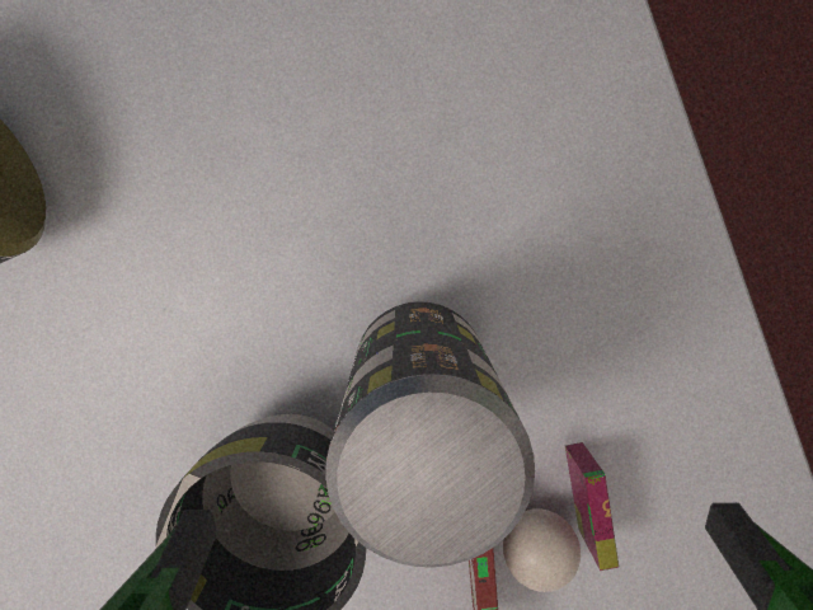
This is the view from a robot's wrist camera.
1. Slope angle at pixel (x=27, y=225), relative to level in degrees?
90
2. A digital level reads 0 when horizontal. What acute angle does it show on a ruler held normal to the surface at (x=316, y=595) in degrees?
3
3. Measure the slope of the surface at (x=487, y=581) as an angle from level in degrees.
0
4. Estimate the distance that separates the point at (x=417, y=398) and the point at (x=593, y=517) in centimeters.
15.6
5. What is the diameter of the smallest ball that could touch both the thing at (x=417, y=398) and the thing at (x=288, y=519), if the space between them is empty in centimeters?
1.5
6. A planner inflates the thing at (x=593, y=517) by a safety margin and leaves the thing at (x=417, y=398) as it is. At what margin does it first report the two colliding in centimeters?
5.9
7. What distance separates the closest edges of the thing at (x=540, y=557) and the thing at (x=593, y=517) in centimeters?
0.5
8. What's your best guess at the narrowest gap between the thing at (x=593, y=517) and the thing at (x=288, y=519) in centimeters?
10.6
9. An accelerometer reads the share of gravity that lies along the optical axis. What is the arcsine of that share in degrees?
78
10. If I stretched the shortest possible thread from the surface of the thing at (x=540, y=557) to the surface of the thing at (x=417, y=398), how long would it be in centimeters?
6.3
